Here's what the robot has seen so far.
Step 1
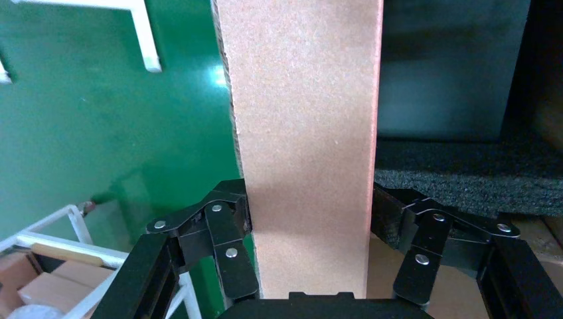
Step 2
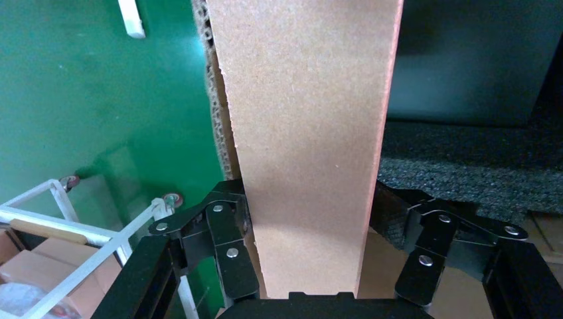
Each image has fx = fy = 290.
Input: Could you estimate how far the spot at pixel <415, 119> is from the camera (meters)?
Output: about 0.33 m
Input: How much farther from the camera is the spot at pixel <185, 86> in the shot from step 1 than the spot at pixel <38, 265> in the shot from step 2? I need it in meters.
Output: 0.33 m
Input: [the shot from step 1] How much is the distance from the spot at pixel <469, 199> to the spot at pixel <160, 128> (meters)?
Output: about 1.63 m
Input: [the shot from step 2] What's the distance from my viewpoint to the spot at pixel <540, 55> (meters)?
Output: about 0.26 m
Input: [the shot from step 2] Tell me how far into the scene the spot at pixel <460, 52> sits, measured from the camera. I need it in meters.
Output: about 0.28 m
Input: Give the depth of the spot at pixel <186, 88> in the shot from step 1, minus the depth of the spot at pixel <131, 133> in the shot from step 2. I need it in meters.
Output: -0.24 m
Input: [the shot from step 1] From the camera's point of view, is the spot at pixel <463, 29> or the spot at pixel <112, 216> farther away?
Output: the spot at pixel <112, 216>
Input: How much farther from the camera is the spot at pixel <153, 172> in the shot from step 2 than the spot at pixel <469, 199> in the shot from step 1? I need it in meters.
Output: 1.53 m
